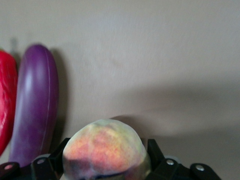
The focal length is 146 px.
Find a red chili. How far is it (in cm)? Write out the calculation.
Pixel: (6, 105)
Edges: (8, 54), (8, 142)
Apparent span = 142 - 54 = 88 px
Actual span ≈ 11.1 cm
Distance = focal length × actual span / apparent span = 146 × 11.1 / 88 = 18.4 cm
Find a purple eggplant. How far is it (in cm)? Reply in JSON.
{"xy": [36, 108], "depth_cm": 14.7}
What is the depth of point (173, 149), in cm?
15.5
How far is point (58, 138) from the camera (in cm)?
18.4
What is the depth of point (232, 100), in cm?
13.9
